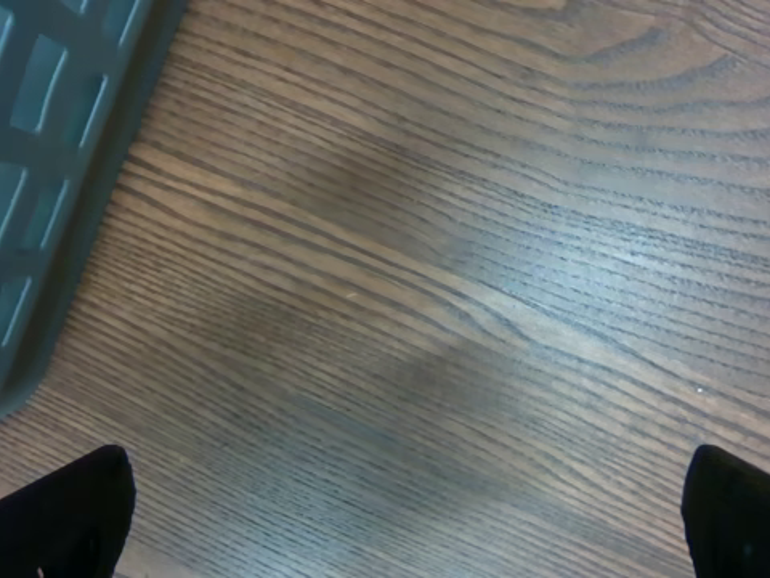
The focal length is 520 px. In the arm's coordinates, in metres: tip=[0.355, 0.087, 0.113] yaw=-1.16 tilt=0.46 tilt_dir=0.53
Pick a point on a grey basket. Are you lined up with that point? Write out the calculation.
Grey basket: at (21, 74)
Where the gripper would land: (415, 372)
Gap right in the image ≈ -0.103 m
Gap up in the image ≈ 0.090 m
Image right, in the arm's axes = (cos(yaw), sin(yaw)) = (cos(-1.16), sin(-1.16)) = (0.399, -0.917)
Image up, in the arm's axes = (-sin(yaw), cos(yaw)) = (0.917, 0.399)
Move = gap right × image right + gap up × image up = -0.103 × (0.399, -0.917) + 0.090 × (0.917, 0.399) = (0.041, 0.130) m
Target = tip + move = (0.355, 0.087) + (0.041, 0.130) = (0.396, 0.217) m
Length of the move = √(0.041² + 0.130²) = 0.136 m
Lined up (within 0.02 m)? 0.136 ≥ 0.02, so no
